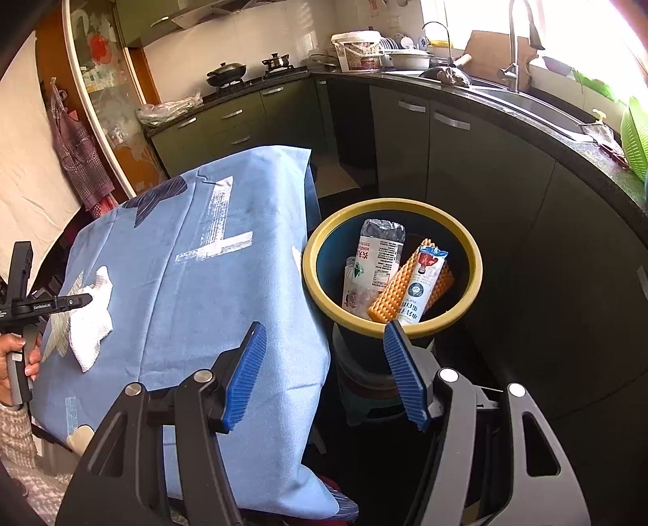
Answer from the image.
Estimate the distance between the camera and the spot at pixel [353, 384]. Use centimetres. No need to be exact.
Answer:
51 cm.
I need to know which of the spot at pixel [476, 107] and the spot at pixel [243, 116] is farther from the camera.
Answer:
The spot at pixel [243, 116].
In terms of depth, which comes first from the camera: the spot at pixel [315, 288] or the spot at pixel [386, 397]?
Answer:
The spot at pixel [315, 288].
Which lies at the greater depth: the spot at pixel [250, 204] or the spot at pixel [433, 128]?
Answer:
The spot at pixel [433, 128].
